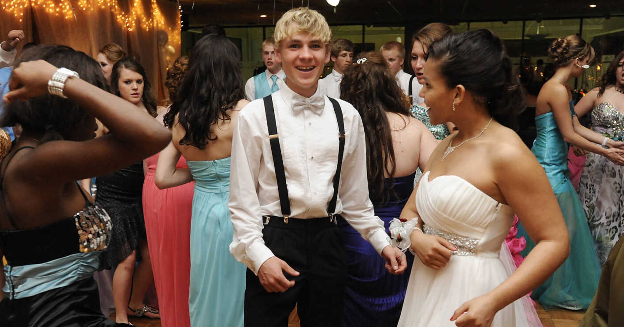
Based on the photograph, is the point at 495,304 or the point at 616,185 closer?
the point at 495,304

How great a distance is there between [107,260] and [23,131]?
7.35 ft

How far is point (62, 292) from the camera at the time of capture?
142cm

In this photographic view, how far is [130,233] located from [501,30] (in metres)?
7.39

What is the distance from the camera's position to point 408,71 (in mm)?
9018

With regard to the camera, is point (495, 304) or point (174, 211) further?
point (174, 211)

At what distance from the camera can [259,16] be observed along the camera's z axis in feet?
27.9

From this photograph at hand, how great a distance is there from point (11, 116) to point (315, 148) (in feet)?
3.09

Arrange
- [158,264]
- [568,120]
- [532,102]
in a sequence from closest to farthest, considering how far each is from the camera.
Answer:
[158,264], [568,120], [532,102]

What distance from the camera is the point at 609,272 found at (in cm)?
204

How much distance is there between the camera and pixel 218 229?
264cm

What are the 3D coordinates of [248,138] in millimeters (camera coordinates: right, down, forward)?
(-218, -84, 1905)

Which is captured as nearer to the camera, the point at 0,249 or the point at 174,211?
the point at 0,249

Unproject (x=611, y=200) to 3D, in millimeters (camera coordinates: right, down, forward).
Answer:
(2375, 291, 4481)

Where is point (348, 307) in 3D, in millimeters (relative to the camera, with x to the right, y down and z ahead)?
(176, 693, 2715)

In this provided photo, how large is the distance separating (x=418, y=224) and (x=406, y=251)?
3.51 ft

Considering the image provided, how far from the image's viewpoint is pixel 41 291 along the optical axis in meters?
1.40

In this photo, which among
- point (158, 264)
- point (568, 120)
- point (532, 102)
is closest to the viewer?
point (158, 264)

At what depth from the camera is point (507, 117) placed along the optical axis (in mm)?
1624

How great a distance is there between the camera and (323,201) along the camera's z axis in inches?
75.2

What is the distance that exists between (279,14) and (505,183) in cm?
704

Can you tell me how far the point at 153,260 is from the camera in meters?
3.34

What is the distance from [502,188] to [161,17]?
24.2ft
